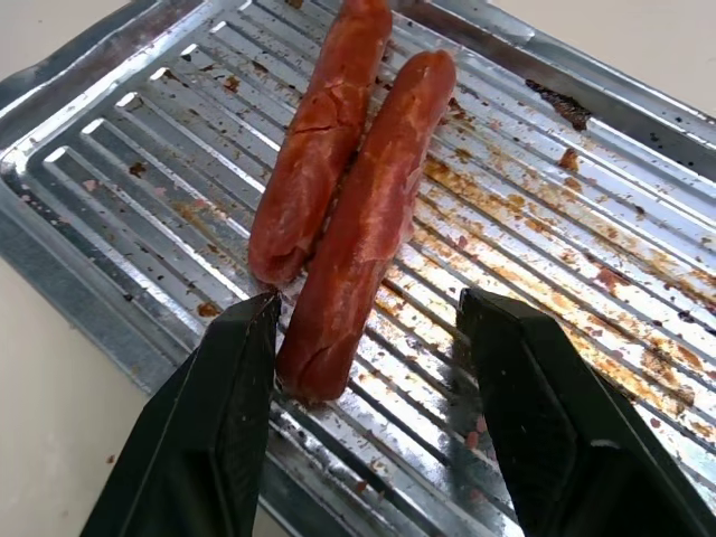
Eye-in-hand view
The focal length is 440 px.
[request] Check whether the spot at pixel column 104, row 128 lies at a greater depth than the spot at pixel column 355, row 376.
Options: No | Yes
[reply] Yes
[request] Check whether the spot at pixel column 336, row 86 lies at a greater depth than the spot at pixel column 392, row 487.
Options: Yes | No
[reply] Yes
[request] Could you work out the distance between the spot at pixel column 355, row 376 and the spot at pixel column 83, row 303?
Options: 31mm | 65mm
[reply] 65mm
[request] From the viewpoint of this shot, is the spot at pixel column 601, row 341 under 200mm away?
Options: No | Yes
[reply] Yes
[request] The spot at pixel column 336, row 86 is how far from the spot at pixel column 310, row 518?
Options: 102mm | 166mm | 62mm | 38mm
[reply] 102mm
[request] camera to the spot at pixel column 310, row 518 distance pls
Options: 89mm | 21mm | 10mm | 43mm
[reply] 89mm
[request] please estimate depth for the spot at pixel column 83, row 303
Options: 100mm | 211mm | 445mm | 48mm
[reply] 100mm
